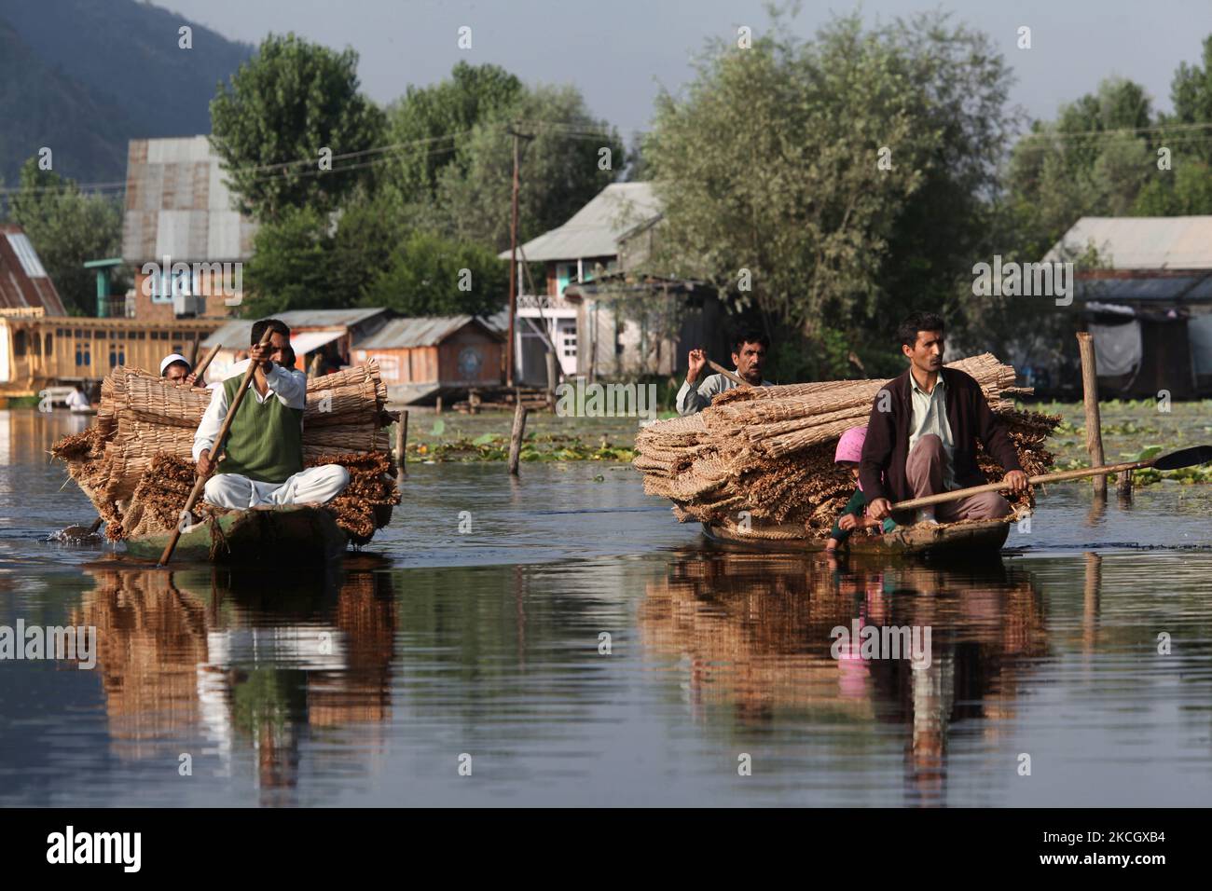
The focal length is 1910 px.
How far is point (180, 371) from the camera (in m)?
15.797
